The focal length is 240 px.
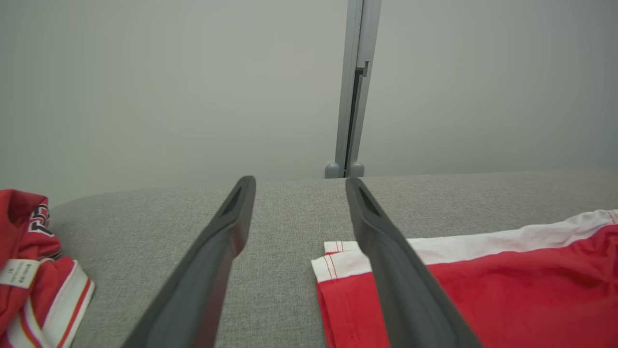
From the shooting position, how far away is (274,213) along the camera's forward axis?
288 mm

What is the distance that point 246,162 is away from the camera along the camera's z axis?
62.2 cm

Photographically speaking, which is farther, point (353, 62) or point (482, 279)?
point (353, 62)

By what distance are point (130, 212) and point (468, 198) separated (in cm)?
44.5

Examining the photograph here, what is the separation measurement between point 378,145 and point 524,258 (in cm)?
47.1

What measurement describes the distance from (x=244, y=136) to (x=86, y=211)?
342 millimetres

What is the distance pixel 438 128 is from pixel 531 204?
357mm

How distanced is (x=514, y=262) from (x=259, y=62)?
0.519 m

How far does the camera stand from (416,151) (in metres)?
0.651

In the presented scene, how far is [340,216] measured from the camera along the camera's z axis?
281 millimetres

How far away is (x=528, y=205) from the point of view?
0.301m

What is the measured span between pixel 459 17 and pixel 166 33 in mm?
612

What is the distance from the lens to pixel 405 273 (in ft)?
0.209

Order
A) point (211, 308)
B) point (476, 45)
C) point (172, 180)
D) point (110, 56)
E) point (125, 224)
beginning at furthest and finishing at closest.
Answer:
point (172, 180), point (476, 45), point (110, 56), point (125, 224), point (211, 308)

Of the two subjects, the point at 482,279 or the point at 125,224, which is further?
the point at 125,224

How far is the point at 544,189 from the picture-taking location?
0.342m

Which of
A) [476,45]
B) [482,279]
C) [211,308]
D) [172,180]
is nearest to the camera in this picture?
[211,308]

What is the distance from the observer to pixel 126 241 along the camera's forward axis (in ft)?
0.817

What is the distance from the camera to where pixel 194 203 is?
314mm

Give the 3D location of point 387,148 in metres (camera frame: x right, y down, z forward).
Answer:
(0.217, -0.055, 0.643)

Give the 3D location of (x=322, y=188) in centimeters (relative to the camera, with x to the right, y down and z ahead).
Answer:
(2.1, 3.0, 34.3)

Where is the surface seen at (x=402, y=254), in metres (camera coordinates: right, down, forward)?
(0.028, 0.025, 0.069)

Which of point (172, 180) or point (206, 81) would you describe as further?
point (172, 180)
